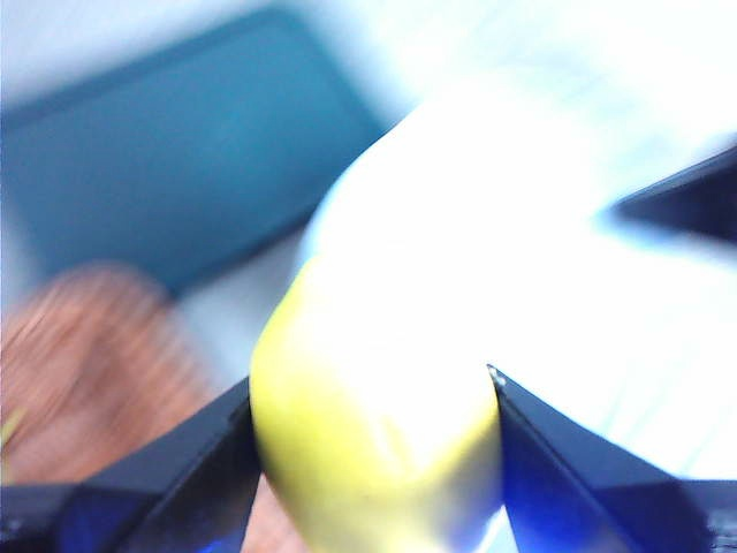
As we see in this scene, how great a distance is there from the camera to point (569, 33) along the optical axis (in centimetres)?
49.4

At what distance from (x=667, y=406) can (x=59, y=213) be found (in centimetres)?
44.8

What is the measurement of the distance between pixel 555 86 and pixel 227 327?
1.165ft

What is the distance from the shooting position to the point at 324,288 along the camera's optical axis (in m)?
0.105

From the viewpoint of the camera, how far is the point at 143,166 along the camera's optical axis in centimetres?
33.8

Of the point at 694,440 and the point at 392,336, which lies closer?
the point at 392,336

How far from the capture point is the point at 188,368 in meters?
0.264

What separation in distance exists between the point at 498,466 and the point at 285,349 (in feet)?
0.164

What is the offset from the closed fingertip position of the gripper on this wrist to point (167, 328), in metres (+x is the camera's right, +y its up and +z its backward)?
(-0.106, 0.001, -0.133)

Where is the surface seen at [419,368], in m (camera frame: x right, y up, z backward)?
(0.008, -0.017, -0.097)

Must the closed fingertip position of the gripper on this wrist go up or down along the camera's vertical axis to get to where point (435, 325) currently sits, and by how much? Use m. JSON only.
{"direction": "up", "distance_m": 0.017}

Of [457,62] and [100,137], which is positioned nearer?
[100,137]

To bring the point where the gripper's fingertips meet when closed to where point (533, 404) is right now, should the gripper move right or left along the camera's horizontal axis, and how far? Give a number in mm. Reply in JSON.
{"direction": "right", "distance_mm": 33}

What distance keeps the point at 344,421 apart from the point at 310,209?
0.930ft

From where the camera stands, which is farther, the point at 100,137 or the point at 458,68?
the point at 458,68

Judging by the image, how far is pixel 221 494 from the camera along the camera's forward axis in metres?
0.101

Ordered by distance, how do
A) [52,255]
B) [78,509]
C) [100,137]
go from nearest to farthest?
[78,509], [52,255], [100,137]

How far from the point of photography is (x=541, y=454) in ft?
0.325

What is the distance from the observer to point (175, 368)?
263 mm

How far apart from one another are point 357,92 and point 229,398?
0.332 meters

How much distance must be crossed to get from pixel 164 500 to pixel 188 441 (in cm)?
1.2

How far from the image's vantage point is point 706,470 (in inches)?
15.77

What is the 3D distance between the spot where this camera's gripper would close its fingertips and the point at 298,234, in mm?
238

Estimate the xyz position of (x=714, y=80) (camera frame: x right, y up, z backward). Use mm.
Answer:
(345, 202, -536)

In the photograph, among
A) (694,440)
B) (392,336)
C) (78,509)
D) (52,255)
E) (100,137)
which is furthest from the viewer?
(694,440)

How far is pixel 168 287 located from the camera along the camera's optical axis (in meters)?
0.323

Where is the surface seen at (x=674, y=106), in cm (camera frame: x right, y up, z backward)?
(28.7, 16.5, -50.9)
